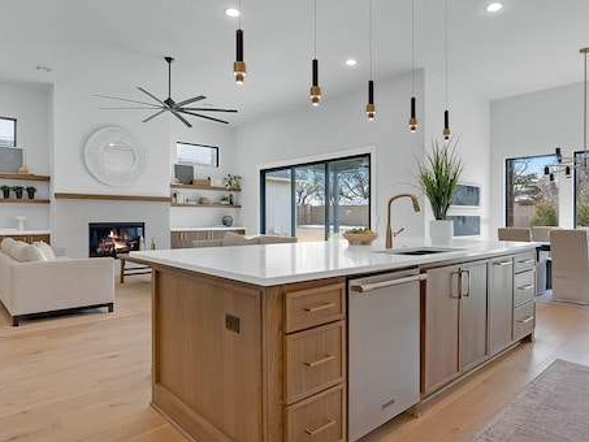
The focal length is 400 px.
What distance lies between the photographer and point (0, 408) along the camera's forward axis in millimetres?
2359

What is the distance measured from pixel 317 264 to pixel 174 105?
444cm

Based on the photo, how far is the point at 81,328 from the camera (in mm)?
3961

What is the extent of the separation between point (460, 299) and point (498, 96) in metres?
5.96

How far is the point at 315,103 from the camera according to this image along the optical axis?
2582mm

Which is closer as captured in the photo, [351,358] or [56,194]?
[351,358]

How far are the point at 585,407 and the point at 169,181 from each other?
749cm

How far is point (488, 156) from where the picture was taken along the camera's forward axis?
23.5 ft

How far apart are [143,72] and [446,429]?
19.9ft

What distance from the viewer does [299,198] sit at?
815cm

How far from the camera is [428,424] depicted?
6.64 ft

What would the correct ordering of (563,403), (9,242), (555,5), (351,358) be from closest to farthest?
(351,358), (563,403), (555,5), (9,242)

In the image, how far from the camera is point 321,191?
760 cm

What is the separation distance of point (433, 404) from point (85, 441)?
5.94 feet

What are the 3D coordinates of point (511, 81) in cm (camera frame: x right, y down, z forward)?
(348, -224, 611)

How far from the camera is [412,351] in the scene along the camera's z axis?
2.03m

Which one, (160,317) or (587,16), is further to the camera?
(587,16)

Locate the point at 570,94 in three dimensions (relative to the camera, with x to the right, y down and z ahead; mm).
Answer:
(4527, -2081, 6177)

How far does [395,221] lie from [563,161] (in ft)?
8.11

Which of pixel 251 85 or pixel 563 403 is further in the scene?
pixel 251 85

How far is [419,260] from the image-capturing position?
2065 millimetres

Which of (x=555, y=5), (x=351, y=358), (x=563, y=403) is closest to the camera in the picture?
(x=351, y=358)

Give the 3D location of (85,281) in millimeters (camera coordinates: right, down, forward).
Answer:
(-2203, 643, 4430)
